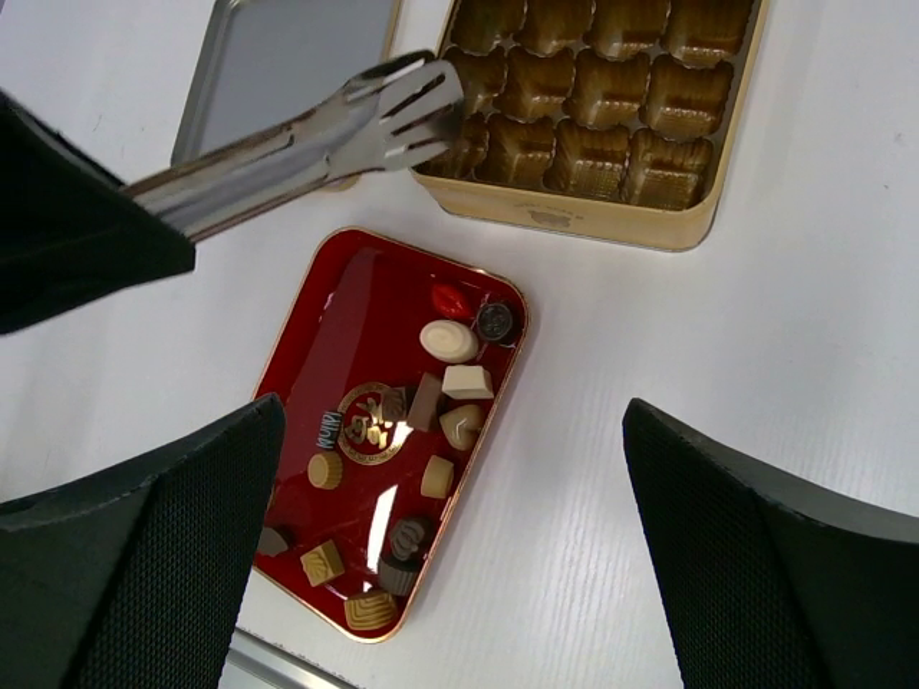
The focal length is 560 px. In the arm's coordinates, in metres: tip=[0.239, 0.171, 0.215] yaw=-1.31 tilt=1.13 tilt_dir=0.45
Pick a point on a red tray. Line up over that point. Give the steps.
Red tray: at (362, 309)
Spot straight below the gripper: (578, 444)
Error right in the image ~ -0.146 m
Error up in the image ~ 0.095 m
Image right, in the arm's axes = (cos(yaw), sin(yaw)) = (cos(-1.31), sin(-1.31)) = (0.258, -0.966)
Image up, in the arm's axes = (-sin(yaw), cos(yaw)) = (0.966, 0.258)
Move = error right * image right + error up * image up = -0.146 * (0.258, -0.966) + 0.095 * (0.966, 0.258) = (0.054, 0.166) m
Target = tip + move = (0.239, 0.171) + (0.054, 0.166) = (0.293, 0.337) m
Length of the move = sqrt(0.054**2 + 0.166**2) = 0.175 m
Lined up to begin with (within 0.02 m)? 0.175 >= 0.02, so no
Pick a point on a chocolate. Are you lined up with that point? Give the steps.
Chocolate: at (412, 531)
Spot straight below the gripper: (578, 444)
Error right in the image ~ -0.099 m
Error up in the image ~ -0.052 m
Image right, in the arm's axes = (cos(yaw), sin(yaw)) = (cos(-1.31), sin(-1.31)) = (0.258, -0.966)
Image up, in the arm's axes = (-sin(yaw), cos(yaw)) = (0.966, 0.258)
Move = error right * image right + error up * image up = -0.099 * (0.258, -0.966) + (-0.052) * (0.966, 0.258) = (-0.076, 0.082) m
Target = tip + move = (0.239, 0.171) + (-0.076, 0.082) = (0.163, 0.253) m
Length of the move = sqrt((-0.076)**2 + 0.082**2) = 0.112 m
Lined up (within 0.02 m)? 0.112 >= 0.02, so no
